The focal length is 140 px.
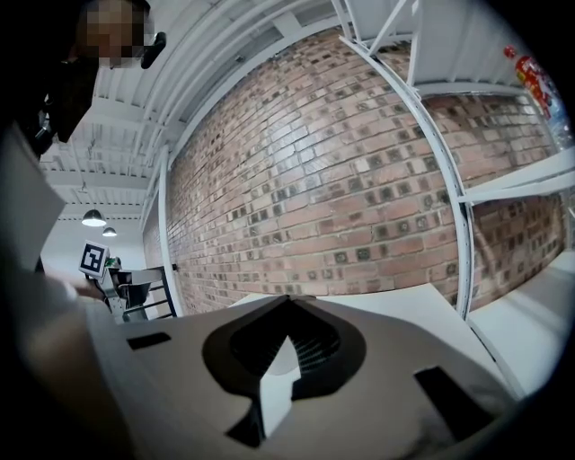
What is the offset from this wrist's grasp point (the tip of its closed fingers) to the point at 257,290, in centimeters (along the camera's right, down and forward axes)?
(-16.2, 29.1, 58.2)

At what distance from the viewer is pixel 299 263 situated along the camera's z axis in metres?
0.560

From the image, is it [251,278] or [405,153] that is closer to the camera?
[405,153]

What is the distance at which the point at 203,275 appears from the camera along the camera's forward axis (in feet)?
3.300

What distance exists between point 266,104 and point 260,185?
0.513 metres

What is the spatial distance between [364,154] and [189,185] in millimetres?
1440

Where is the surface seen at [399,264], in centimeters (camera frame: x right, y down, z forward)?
(37.4, 12.6, 37.5)

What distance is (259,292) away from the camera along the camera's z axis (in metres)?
0.683

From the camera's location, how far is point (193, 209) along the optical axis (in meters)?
1.060

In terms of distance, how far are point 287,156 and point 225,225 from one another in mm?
545

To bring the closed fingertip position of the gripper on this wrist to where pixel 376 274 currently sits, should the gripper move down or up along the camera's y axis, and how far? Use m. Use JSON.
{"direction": "down", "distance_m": 0.112}

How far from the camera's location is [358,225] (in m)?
0.444

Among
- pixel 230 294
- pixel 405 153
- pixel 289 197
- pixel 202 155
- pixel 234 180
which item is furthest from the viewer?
pixel 202 155

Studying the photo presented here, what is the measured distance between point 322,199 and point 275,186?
0.232 m

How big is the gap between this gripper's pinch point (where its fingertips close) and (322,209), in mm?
438

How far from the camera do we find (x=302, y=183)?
0.544 metres

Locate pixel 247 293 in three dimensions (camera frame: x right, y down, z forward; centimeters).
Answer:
(-24.0, 38.6, 73.1)

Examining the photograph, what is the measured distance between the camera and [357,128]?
0.419 m

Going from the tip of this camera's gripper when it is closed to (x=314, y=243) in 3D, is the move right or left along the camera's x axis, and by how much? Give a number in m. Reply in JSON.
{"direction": "right", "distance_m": 0.111}

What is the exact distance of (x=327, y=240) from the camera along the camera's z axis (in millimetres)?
499

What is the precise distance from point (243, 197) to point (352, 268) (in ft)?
2.061

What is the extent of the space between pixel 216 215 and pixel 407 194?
1017 mm

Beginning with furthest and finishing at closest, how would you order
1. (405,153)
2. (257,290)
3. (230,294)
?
(230,294), (257,290), (405,153)

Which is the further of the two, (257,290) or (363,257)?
(257,290)

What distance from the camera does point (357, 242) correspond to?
0.446m

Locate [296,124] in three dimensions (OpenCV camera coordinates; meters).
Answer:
(0.039, -0.480, 0.543)
